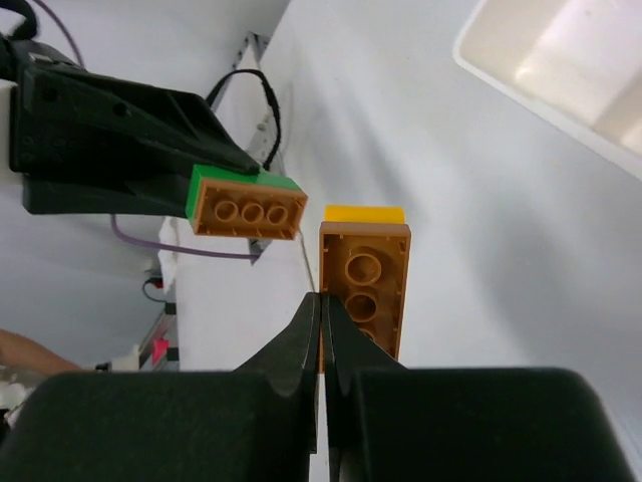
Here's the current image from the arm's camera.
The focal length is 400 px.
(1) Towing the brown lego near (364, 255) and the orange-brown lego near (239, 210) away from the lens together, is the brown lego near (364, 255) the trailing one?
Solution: Yes.
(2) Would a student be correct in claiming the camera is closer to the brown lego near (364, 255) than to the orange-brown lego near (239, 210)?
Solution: Yes.
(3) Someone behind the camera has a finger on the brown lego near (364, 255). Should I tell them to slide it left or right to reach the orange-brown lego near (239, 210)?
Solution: Left.
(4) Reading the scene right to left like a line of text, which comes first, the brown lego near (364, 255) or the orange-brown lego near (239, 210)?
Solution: The brown lego.
